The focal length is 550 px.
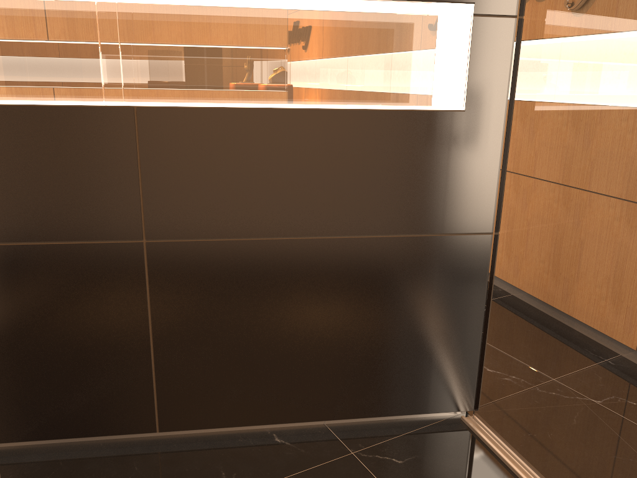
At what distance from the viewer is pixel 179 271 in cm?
224

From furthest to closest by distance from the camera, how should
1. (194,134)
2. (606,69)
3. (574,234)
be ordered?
(194,134) > (574,234) > (606,69)

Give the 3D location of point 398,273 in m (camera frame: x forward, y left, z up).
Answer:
(2.38, -0.35, -0.15)

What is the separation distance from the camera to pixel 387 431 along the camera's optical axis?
2555 millimetres

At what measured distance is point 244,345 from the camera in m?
2.37

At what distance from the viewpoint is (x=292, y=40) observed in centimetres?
206

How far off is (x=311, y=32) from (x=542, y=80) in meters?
0.87

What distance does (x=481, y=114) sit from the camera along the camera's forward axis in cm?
224

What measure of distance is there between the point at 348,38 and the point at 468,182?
0.77 metres

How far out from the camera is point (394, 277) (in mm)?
2385

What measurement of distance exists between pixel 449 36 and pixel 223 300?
54.7 inches

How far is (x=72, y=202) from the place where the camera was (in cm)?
210

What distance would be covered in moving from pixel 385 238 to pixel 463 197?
0.37 metres

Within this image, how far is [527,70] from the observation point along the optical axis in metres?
2.11

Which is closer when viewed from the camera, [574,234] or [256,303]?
[574,234]

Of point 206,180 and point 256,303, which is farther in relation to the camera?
point 256,303

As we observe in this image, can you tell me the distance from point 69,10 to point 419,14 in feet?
4.17

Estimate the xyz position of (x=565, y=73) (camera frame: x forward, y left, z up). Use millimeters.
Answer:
(1932, -866, 580)

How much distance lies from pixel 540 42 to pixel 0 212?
2.11 m

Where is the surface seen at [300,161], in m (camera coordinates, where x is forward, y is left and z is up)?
(2.19, 0.07, 0.31)

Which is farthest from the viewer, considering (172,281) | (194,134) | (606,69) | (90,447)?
(90,447)

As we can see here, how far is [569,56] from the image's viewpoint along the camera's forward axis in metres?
1.91

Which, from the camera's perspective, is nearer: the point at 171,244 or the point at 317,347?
the point at 171,244
